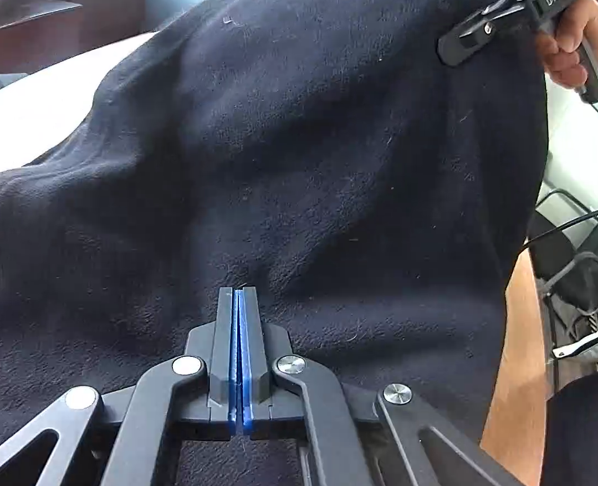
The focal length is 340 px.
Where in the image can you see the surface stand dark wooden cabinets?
[29, 5]

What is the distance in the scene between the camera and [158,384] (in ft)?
0.228

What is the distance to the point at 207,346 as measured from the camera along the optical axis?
0.091 m

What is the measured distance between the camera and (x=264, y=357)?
86 mm

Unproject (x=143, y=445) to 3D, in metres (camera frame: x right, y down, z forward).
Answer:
(-0.027, 0.039, 0.052)

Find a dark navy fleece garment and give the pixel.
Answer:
[251, 153]

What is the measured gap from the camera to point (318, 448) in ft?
0.188

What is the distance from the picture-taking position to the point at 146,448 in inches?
2.01

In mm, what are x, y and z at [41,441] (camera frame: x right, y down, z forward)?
(-50, 44, 47)

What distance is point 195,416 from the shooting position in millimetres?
68

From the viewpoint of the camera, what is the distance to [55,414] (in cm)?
5.3

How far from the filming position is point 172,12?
1.538m
